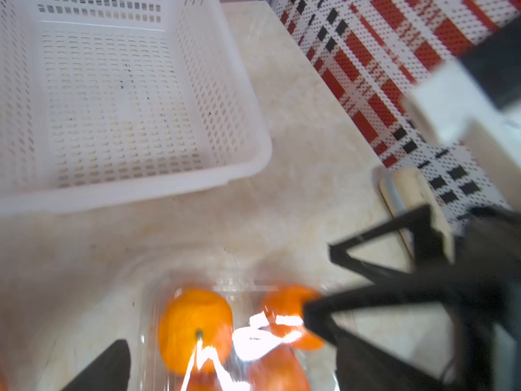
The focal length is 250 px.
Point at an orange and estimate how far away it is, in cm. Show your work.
Pixel: (196, 322)
Opposite edges: (158, 331), (232, 331)
Size in pixels = 232 - 158 = 74 px
Actual size ≈ 7.0 cm
Depth = focal length × actual size / size in pixels = 250 × 7.0 / 74 = 23.6 cm
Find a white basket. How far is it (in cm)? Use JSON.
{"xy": [94, 102], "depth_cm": 32.2}
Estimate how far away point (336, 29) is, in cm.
49.0
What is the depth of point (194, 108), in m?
0.36
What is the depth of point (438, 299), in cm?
9.1
